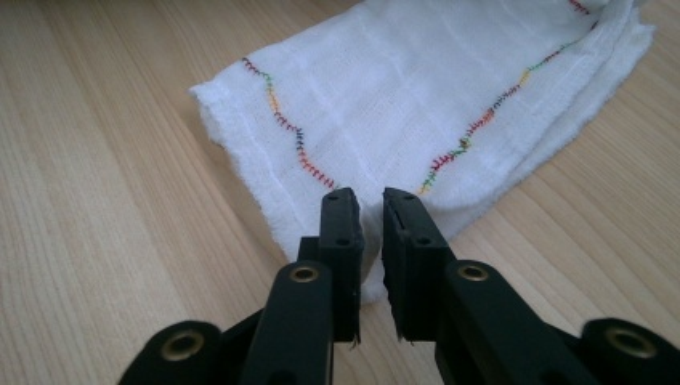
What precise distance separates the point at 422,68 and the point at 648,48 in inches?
6.73

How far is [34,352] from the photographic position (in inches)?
4.52

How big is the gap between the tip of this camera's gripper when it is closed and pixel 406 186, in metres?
0.034

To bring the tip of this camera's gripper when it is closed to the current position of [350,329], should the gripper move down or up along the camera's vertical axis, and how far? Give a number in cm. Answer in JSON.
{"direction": "down", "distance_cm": 2.3}

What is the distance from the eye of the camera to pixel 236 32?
7.70 inches

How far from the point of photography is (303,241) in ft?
0.292

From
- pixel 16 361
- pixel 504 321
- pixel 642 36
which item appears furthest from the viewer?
pixel 642 36

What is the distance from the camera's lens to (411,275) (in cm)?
7.5

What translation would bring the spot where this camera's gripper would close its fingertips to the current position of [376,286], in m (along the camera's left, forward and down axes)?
(-0.003, 0.003, 0.025)

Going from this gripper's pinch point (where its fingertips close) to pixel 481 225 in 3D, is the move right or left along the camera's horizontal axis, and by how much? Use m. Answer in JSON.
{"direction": "right", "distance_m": 0.055}

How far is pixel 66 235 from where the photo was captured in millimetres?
133

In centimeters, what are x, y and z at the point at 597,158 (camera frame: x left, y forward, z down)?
(-13.6, 18.2, -1.8)

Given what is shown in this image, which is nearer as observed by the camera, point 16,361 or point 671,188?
point 16,361

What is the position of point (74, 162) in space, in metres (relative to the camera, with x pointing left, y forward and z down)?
(0.113, 0.148, -0.013)

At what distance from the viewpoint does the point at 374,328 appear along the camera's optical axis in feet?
0.428

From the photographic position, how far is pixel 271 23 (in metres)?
0.203

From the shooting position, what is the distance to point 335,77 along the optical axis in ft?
0.565

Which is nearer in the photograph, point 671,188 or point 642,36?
point 671,188

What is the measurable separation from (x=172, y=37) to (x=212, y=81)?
0.190 feet

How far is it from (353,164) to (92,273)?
107 millimetres

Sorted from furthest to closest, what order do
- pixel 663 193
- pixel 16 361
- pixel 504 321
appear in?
pixel 663 193
pixel 16 361
pixel 504 321

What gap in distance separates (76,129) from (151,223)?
62mm

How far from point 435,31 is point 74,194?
195 mm

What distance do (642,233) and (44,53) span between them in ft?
0.997

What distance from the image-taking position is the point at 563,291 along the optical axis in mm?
146

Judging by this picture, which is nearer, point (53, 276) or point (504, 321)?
point (504, 321)

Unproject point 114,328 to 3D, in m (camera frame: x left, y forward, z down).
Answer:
(0.078, 0.121, 0.047)
